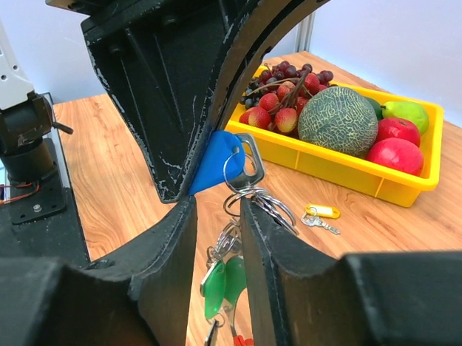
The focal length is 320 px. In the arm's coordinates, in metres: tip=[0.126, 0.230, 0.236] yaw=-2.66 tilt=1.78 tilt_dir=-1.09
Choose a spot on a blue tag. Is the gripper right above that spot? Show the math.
Blue tag: at (224, 143)
Where the gripper would land: (209, 205)
Gap right in the picture ~ 0.007 m
Gap up in the picture ~ 0.009 m
Picture right, in the arm's axes = (cos(yaw), sin(yaw)) = (cos(-2.66), sin(-2.66)) = (-0.886, -0.463)
Picture up, in the arm's axes = (-sin(yaw), cos(yaw)) = (0.463, -0.886)
Move = gap right * picture right + gap up * picture up = 0.007 * (-0.886, -0.463) + 0.009 * (0.463, -0.886) = (-0.002, -0.011) m
Target = tip + move = (0.126, 0.230) + (-0.002, -0.011) = (0.124, 0.219) m
Length of the move = sqrt((-0.002)**2 + (-0.011)**2) = 0.011 m
Lined up (within 0.02 m)? 0.011 < 0.02, so yes
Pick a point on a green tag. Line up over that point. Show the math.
Green tag: at (217, 288)
Where the gripper would land: (209, 205)
Gap right in the picture ~ 0.005 m
Gap up in the picture ~ -0.010 m
Picture right, in the arm's axes = (cos(yaw), sin(yaw)) = (cos(-2.66), sin(-2.66)) = (-0.886, -0.463)
Picture up, in the arm's axes = (-sin(yaw), cos(yaw)) = (0.463, -0.886)
Move = gap right * picture right + gap up * picture up = 0.005 * (-0.886, -0.463) + (-0.010) * (0.463, -0.886) = (-0.009, 0.007) m
Target = tip + move = (0.126, 0.230) + (-0.009, 0.007) = (0.117, 0.237) m
Length of the move = sqrt((-0.009)**2 + 0.007**2) = 0.011 m
Lined up to begin with (within 0.02 m)? 0.011 < 0.02, so yes
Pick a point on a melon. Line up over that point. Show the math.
Melon: at (337, 124)
Where the gripper would land: (209, 205)
Gap right in the picture ~ 0.171 m
Gap up in the picture ~ 0.286 m
Picture right, in the arm's axes = (cos(yaw), sin(yaw)) = (cos(-2.66), sin(-2.66)) = (-0.886, -0.463)
Picture up, in the arm's axes = (-sin(yaw), cos(yaw)) = (0.463, -0.886)
Move = gap right * picture right + gap up * picture up = 0.171 * (-0.886, -0.463) + 0.286 * (0.463, -0.886) = (-0.019, -0.333) m
Target = tip + move = (0.126, 0.230) + (-0.019, -0.333) = (0.107, -0.103) m
Length of the move = sqrt((-0.019)**2 + (-0.333)**2) = 0.334 m
Lined up to begin with (within 0.02 m)? 0.334 >= 0.02, so no
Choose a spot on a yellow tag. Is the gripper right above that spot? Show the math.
Yellow tag: at (316, 209)
Where the gripper would land: (209, 205)
Gap right in the picture ~ 0.139 m
Gap up in the picture ~ 0.206 m
Picture right, in the arm's axes = (cos(yaw), sin(yaw)) = (cos(-2.66), sin(-2.66)) = (-0.886, -0.463)
Picture up, in the arm's axes = (-sin(yaw), cos(yaw)) = (0.463, -0.886)
Move = gap right * picture right + gap up * picture up = 0.139 * (-0.886, -0.463) + 0.206 * (0.463, -0.886) = (-0.028, -0.247) m
Target = tip + move = (0.126, 0.230) + (-0.028, -0.247) = (0.098, -0.017) m
Length of the move = sqrt((-0.028)**2 + (-0.247)**2) = 0.249 m
Lined up (within 0.02 m)? 0.249 >= 0.02, so no
